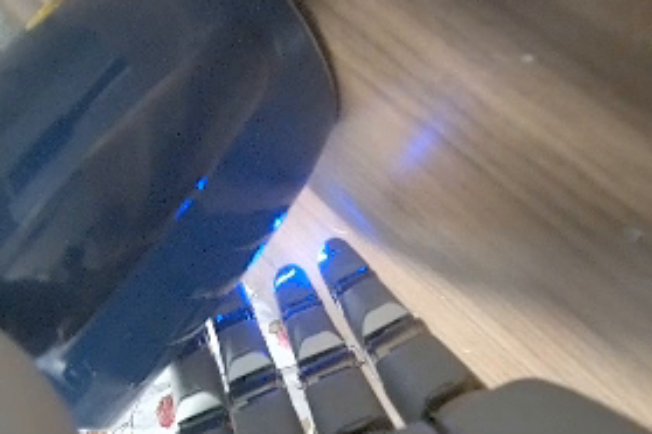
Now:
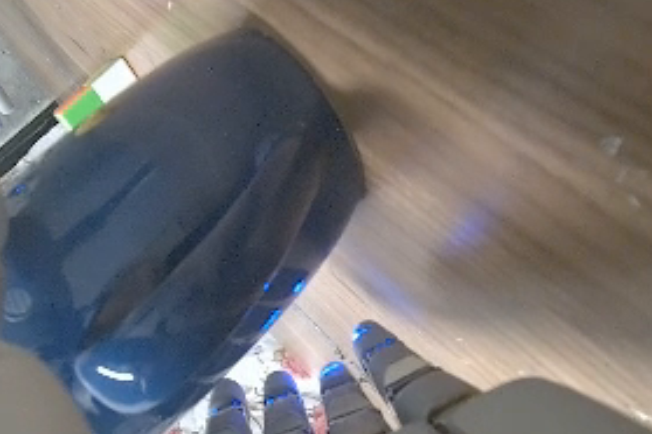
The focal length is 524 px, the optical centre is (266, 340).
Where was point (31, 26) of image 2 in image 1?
out of view
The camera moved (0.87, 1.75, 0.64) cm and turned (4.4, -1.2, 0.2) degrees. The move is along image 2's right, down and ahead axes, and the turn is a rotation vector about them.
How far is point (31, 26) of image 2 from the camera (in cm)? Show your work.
Same point in image 1: out of view, so can't triangulate
Depth ~ 53.3 cm
